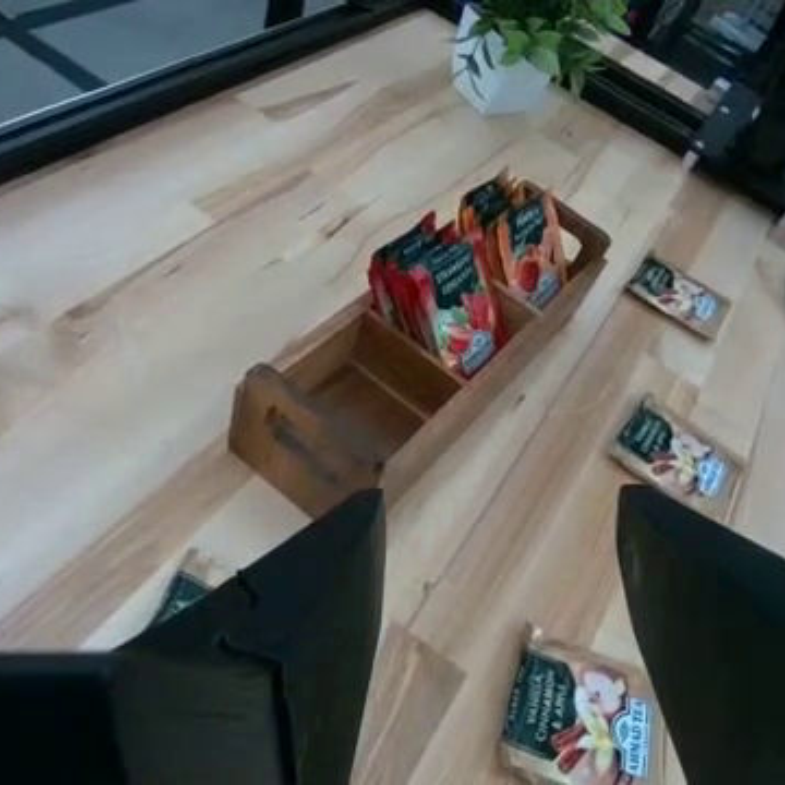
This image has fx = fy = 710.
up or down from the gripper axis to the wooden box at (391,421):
down
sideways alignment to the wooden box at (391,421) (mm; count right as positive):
-38
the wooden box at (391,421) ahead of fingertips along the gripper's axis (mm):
247
